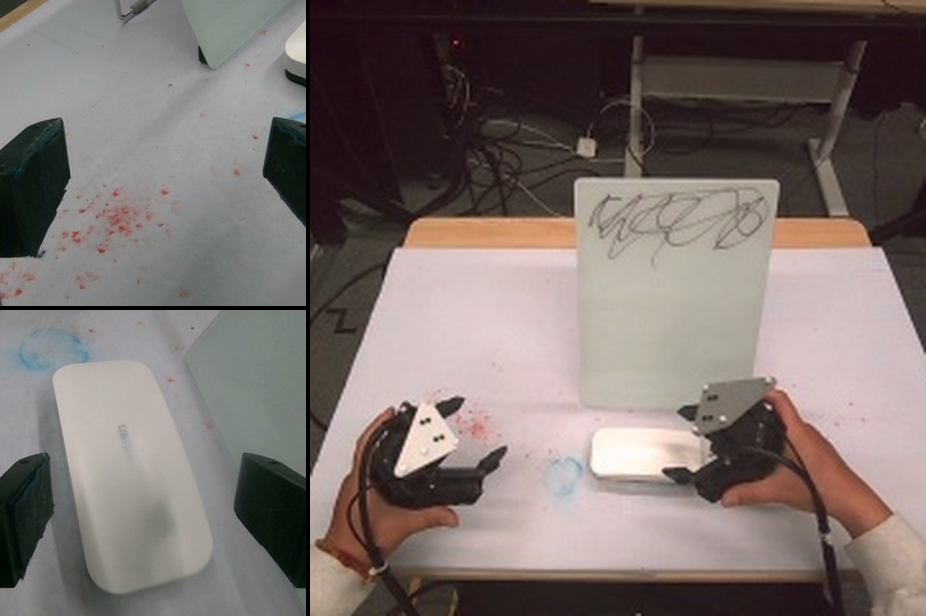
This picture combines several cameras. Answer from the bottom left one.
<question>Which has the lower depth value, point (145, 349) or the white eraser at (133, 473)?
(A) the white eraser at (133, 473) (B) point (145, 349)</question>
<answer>(A)</answer>
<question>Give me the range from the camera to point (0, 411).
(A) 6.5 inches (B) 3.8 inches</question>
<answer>(A)</answer>
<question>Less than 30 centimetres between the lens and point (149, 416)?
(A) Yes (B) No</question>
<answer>(A)</answer>
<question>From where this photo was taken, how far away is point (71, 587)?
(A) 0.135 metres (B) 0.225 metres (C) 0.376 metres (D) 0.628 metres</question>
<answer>(A)</answer>
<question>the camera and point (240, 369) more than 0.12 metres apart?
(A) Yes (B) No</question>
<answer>(A)</answer>
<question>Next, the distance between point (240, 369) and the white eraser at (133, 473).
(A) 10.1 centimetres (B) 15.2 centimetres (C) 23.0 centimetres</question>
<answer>(A)</answer>
